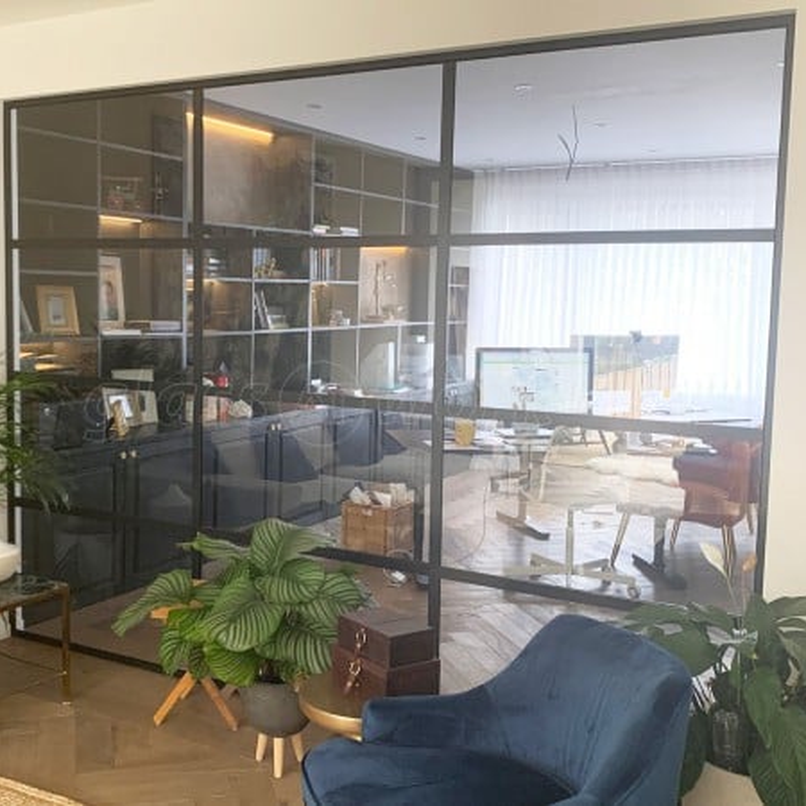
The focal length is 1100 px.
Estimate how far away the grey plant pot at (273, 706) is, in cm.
354.7
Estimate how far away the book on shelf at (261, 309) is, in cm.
418.4
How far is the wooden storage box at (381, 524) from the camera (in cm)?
401.6
